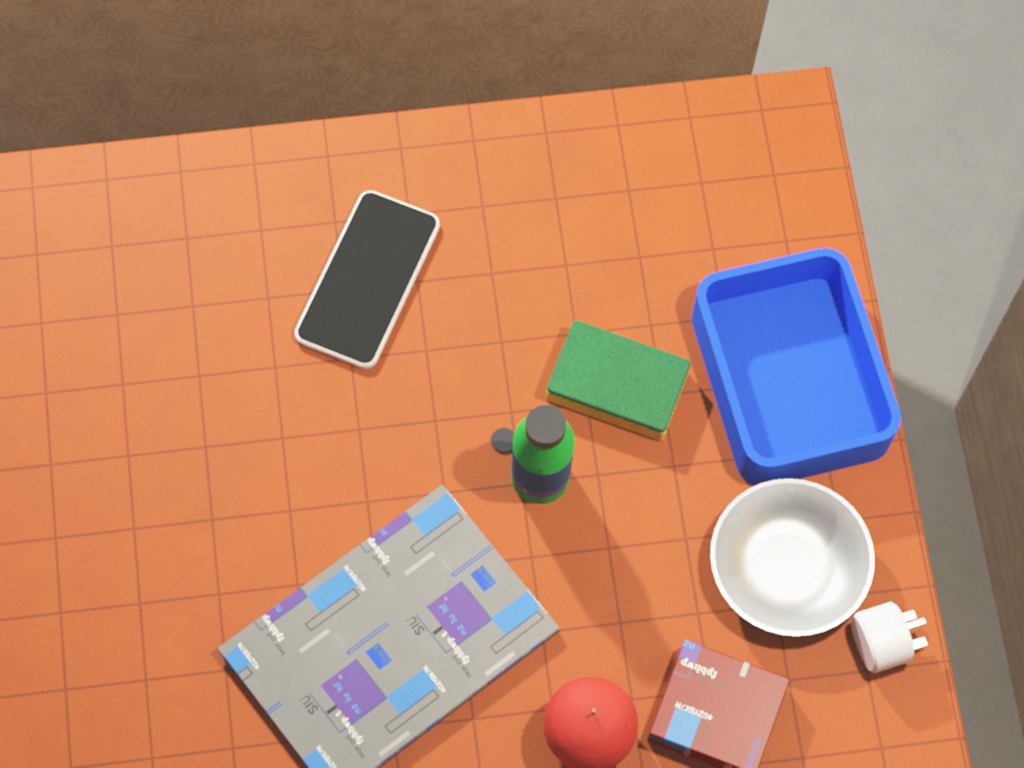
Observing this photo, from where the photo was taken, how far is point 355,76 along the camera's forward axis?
7.742 feet

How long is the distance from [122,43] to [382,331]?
484 mm

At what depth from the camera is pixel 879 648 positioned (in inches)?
71.57

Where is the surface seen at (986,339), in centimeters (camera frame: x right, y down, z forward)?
(56.8, -5.3, 294.6)

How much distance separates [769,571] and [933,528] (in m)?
1.026

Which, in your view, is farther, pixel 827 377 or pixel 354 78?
pixel 354 78

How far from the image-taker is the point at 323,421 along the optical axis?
6.280 feet

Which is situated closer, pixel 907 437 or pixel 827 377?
pixel 827 377

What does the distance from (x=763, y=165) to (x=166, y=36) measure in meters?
0.589

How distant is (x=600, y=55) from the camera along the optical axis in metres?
2.384

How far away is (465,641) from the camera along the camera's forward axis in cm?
184.2

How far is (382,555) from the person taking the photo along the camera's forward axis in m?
1.865

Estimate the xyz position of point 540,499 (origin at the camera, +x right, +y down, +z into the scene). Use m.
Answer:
(0.022, 0.088, 1.883)

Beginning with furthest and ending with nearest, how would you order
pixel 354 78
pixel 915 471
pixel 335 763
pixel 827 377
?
pixel 915 471 → pixel 354 78 → pixel 827 377 → pixel 335 763

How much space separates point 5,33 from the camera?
2.203m

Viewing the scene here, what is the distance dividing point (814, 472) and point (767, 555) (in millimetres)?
76

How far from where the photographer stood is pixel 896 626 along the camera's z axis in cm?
182.4
